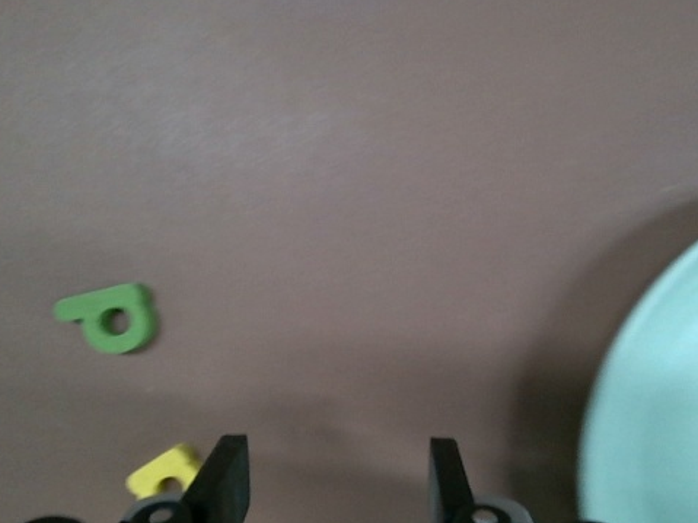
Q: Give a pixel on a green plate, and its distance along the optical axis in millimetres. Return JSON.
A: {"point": [681, 494], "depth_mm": 195}
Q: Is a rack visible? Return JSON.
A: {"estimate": false}
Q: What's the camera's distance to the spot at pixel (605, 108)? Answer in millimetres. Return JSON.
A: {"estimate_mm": 201}
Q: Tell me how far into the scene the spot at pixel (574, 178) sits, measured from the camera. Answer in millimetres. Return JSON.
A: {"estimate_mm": 202}
